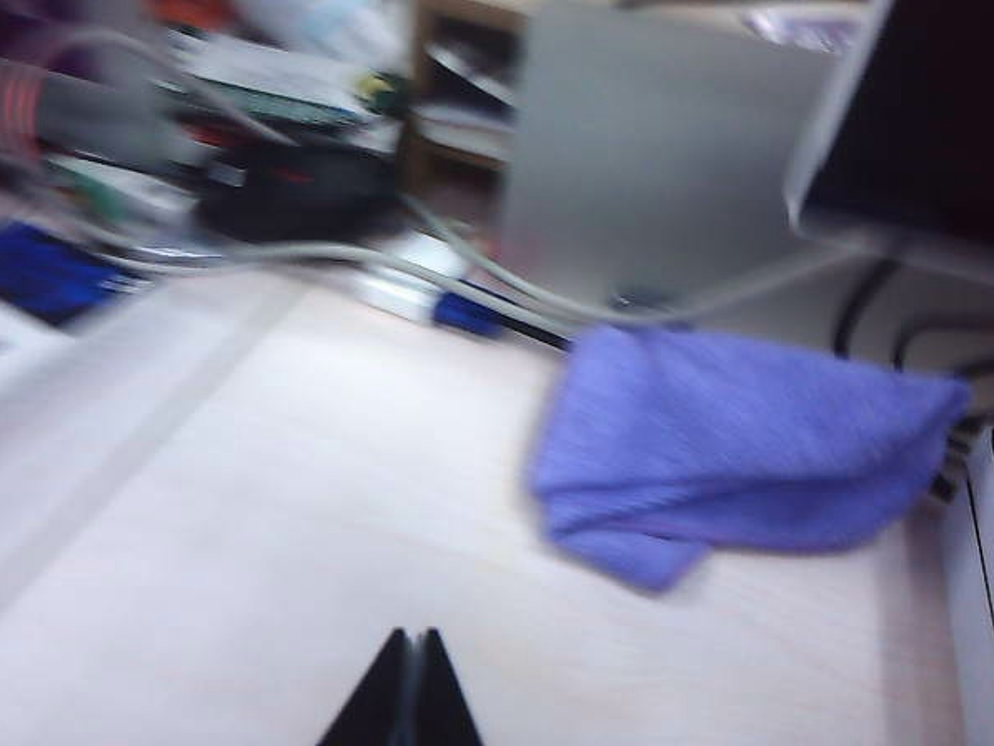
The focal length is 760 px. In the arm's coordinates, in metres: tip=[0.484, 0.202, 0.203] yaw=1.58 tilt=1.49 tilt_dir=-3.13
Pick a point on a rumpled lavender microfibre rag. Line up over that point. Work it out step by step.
Rumpled lavender microfibre rag: pixel (741, 448)
Going straight down, the gripper lands: below the picture
Gap right in the picture: about 0.114 m
Gap up in the picture: about 0.161 m
Picture right, in the arm's axes = (cos(yaw), sin(yaw)) = (cos(1.58), sin(1.58)) = (-0.009, 1.000)
Picture up, in the arm's axes = (-sin(yaw), cos(yaw)) = (-1.000, -0.009)
Move = gap right * picture right + gap up * picture up = 0.114 * (-0.009, 1.000) + 0.161 * (-1.000, -0.009) = (-0.162, 0.113) m
Goal = tip + move = (0.484, 0.202) + (-0.162, 0.113) = (0.322, 0.315) m
Distance to move = sqrt((-0.162)^2 + 0.113^2) = 0.198 m
Lined up before the move (within 0.02 m)? 0.198 >= 0.02, so no
